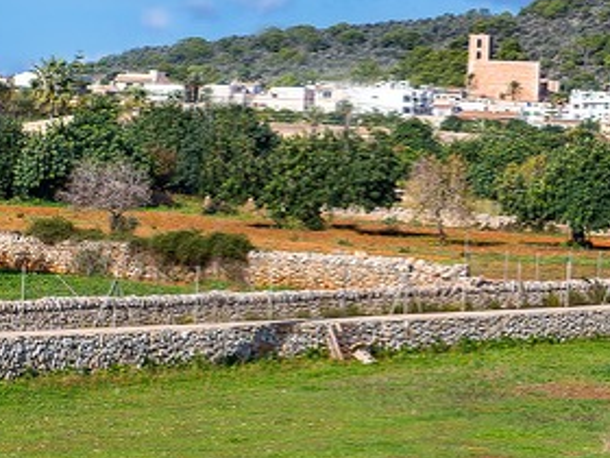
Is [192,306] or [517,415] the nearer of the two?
[517,415]

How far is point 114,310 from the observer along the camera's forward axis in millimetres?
41225

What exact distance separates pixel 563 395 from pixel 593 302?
15206 mm

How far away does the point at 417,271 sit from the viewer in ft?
201

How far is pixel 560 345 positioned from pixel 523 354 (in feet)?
8.37

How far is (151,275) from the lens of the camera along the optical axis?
62.4 meters

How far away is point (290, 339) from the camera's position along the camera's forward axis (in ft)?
137

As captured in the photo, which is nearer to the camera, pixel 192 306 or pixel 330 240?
pixel 192 306

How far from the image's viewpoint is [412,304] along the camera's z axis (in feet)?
152

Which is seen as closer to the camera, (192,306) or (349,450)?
(349,450)

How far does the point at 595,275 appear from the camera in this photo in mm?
61648

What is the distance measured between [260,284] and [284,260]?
97.0 inches

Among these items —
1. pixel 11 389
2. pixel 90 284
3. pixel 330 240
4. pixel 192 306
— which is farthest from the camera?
pixel 330 240

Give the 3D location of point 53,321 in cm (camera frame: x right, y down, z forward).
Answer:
(-636, 235, 4075)

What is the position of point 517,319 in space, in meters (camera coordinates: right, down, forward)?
(6.26, 2.66, 46.93)

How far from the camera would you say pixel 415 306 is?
152 feet

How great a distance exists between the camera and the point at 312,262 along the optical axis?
2494 inches

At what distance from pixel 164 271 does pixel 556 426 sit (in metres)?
31.7

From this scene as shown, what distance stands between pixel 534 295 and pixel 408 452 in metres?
21.5

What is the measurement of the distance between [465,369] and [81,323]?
32.6 ft

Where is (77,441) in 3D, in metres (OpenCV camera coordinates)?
(-4.18, 3.91, 29.50)

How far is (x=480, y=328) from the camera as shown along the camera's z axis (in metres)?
45.9

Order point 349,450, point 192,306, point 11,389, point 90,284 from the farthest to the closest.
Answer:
point 90,284 > point 192,306 > point 11,389 > point 349,450
